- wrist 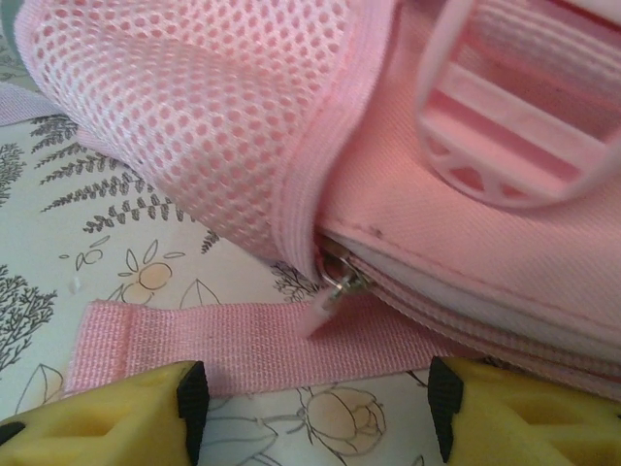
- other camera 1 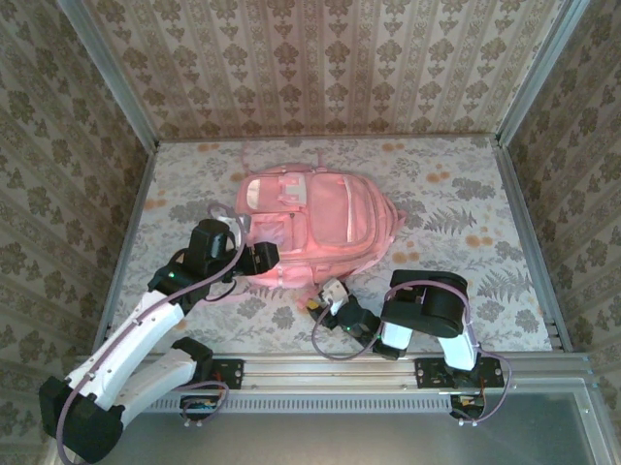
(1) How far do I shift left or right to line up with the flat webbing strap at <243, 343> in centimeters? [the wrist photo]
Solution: Left: 2.1 cm.
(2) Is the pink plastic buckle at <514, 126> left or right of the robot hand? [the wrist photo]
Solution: Right.
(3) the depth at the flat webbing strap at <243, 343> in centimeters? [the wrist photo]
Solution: 10.5 cm.
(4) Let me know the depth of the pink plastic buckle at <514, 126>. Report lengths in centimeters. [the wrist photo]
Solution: 5.9 cm.
